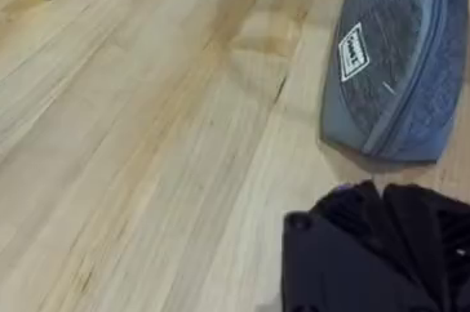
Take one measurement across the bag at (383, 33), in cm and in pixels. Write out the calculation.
True span ≈ 8.1 cm
Endpoints: (338, 25), (465, 48)
Apparent span = √((465 - 338)² + (48 - 25)²) = 129 px
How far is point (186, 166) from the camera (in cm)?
27.8
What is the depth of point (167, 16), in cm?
37.3
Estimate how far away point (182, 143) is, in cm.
28.9
